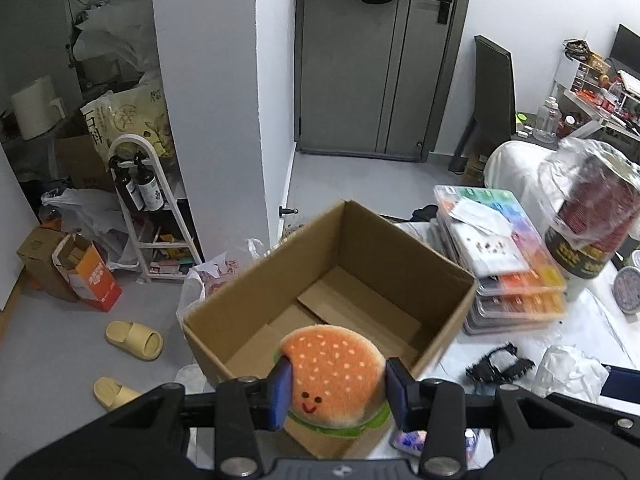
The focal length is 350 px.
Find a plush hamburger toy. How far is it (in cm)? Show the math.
Position in the image: (334, 382)
Endpoints: (326, 324), (346, 427)
Size in pixels = sqrt((346 - 326)^2 + (427 - 324)^2) = 105 px
Actual size: about 4.7 cm
Depth = focal length * actual size / size in pixels = 350 * 4.7 / 105 = 15.7 cm
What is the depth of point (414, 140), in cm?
179.2
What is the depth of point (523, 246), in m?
0.384
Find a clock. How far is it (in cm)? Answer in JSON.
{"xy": [633, 286], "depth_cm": 69.9}
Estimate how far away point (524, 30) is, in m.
1.203
